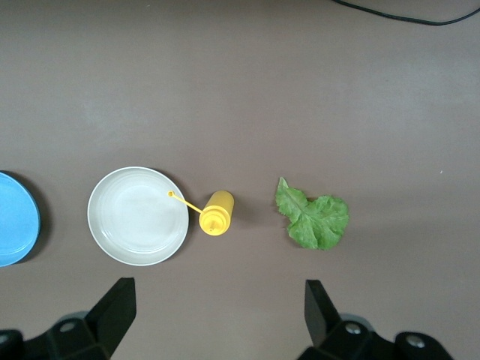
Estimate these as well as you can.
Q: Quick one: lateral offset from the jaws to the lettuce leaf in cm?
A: Right by 17 centimeters.
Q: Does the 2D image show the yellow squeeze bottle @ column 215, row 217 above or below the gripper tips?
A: Above.
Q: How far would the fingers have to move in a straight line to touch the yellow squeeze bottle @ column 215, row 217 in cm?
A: About 27 centimeters.
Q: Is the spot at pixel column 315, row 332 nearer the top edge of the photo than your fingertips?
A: No.
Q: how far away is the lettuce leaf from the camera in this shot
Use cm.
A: About 57 centimeters.
